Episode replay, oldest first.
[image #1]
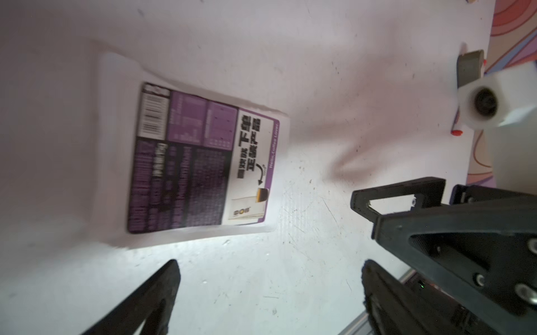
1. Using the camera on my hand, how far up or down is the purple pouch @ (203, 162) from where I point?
Up 3.1 centimetres.
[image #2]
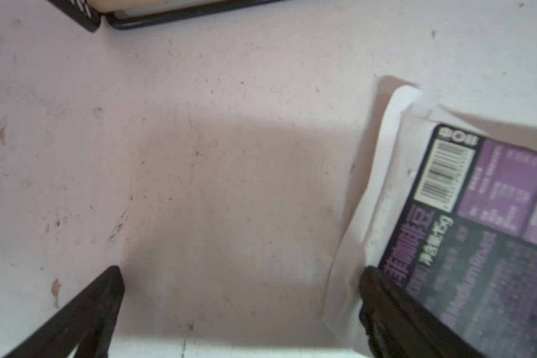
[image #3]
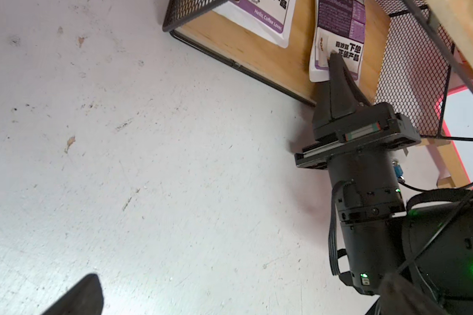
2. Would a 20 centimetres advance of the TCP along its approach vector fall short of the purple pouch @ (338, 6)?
Yes.
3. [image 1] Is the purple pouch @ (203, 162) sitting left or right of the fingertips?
Left.
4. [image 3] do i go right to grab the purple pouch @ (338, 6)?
Yes.
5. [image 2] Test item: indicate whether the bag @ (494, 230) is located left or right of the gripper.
Right.
